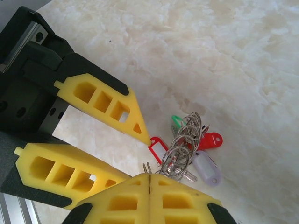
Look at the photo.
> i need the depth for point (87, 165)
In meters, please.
0.104 m
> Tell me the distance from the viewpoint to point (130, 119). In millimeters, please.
114 mm
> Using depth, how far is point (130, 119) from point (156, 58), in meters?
0.251 m
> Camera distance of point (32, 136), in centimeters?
11.4 cm
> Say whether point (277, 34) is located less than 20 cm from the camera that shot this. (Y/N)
N
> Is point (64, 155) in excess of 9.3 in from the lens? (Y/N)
N
